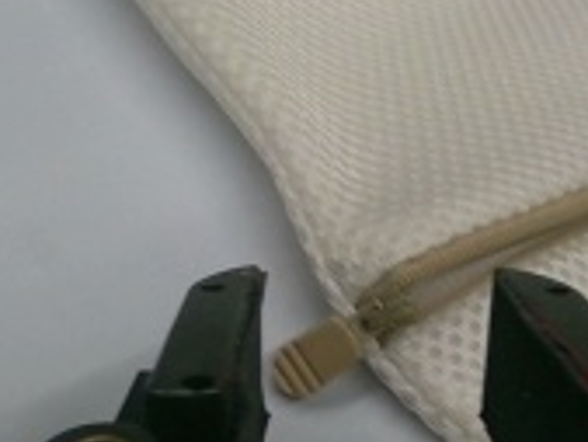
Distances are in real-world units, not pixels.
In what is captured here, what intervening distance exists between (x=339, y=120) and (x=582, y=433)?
4.39 inches

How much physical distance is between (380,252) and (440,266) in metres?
0.012

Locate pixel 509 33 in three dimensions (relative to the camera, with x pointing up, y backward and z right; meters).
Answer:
(0.051, -0.209, 0.059)

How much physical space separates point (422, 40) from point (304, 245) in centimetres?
8.0

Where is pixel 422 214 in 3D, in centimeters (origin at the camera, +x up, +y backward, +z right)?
(0.1, -15.7, 2.7)

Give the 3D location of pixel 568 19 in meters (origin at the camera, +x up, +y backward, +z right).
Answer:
(0.057, -0.220, 0.078)

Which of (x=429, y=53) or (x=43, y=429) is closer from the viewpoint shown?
(x=43, y=429)

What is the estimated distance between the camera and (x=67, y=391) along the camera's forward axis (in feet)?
0.430

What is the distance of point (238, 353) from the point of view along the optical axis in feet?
0.253

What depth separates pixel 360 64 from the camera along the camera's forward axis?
0.613 feet

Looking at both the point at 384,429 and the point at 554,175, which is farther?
the point at 554,175

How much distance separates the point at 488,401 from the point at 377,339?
1.56 inches

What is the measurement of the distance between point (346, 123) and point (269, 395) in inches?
2.76

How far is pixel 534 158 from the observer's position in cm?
17.8

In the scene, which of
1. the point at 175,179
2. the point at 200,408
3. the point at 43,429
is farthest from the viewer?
the point at 175,179

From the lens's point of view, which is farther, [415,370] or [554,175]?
[554,175]

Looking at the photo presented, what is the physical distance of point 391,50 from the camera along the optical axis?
19.3 cm

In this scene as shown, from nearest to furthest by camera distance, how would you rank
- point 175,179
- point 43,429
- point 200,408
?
point 200,408, point 43,429, point 175,179

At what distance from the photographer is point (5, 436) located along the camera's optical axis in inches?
4.89

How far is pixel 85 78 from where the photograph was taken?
174 mm

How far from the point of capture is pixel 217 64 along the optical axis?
0.573 ft

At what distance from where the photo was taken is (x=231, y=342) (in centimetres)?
7.8

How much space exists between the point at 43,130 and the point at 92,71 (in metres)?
0.022
